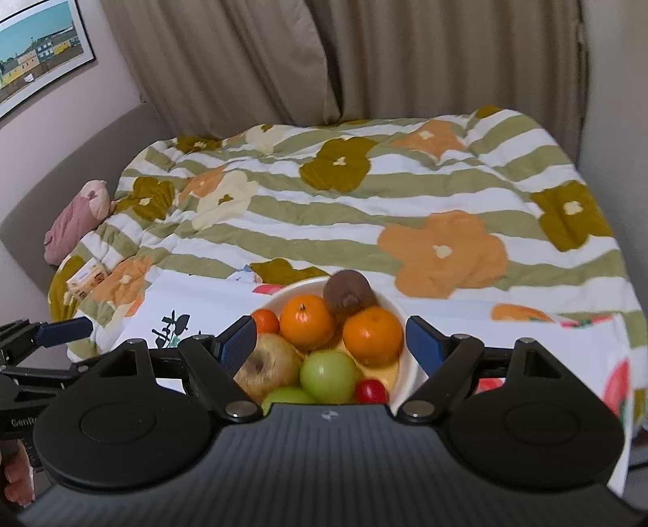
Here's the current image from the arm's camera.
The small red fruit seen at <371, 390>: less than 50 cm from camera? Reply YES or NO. YES
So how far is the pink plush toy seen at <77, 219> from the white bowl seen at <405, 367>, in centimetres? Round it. Roughly 123 cm.
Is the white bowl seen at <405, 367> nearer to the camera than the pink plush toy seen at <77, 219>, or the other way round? Looks like the white bowl.
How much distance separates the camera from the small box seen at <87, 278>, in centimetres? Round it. Roughly 77 cm from the viewpoint.
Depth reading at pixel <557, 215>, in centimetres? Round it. That's 58 cm.
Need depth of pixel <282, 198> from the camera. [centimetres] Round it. I'd estimate 88 cm.
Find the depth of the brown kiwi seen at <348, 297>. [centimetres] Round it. 28 cm or so.
